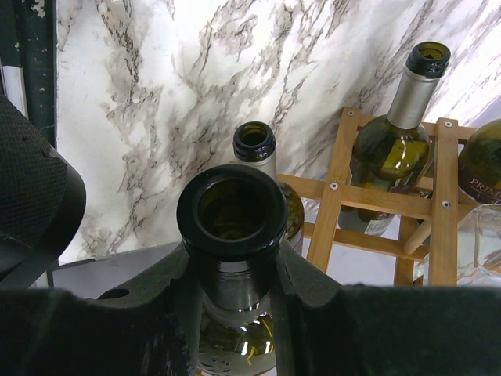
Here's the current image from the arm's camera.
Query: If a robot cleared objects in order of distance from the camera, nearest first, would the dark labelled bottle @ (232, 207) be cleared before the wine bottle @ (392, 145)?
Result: Yes
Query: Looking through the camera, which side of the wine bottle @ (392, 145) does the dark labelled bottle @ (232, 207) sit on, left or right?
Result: Left
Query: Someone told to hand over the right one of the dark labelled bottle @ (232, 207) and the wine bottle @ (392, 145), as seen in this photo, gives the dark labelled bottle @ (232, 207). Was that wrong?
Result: Yes
